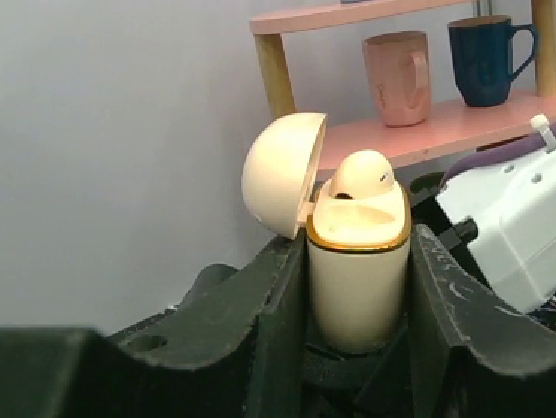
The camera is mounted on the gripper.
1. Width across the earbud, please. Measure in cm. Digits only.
1.4
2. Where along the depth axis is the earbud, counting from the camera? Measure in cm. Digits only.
12.9
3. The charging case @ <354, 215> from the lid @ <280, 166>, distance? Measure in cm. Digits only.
1.8
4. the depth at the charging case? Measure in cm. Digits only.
12.2
